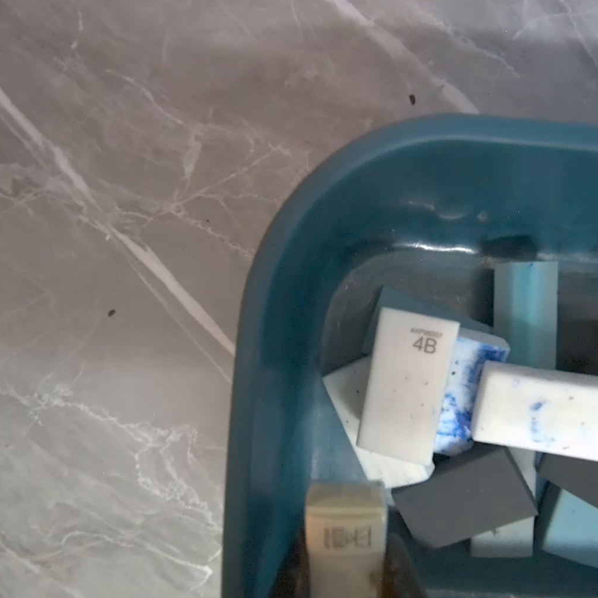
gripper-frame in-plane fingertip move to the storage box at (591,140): right: 56 millimeters, up: 84 millimeters
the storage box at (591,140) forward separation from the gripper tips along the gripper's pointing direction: 37 millimeters
